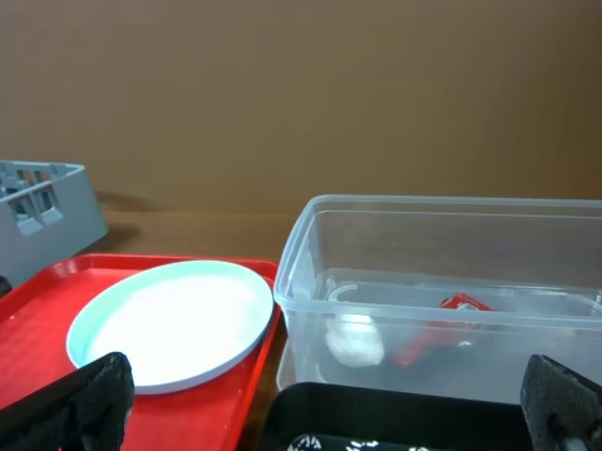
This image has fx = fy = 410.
**How far must you still advance to be level with the plate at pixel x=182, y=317?
[A] 360 mm
[B] 253 mm**
B

**Please report the left/right offset of the plate from the gripper.
[A] right: 145 mm
[B] left: 145 mm**
B

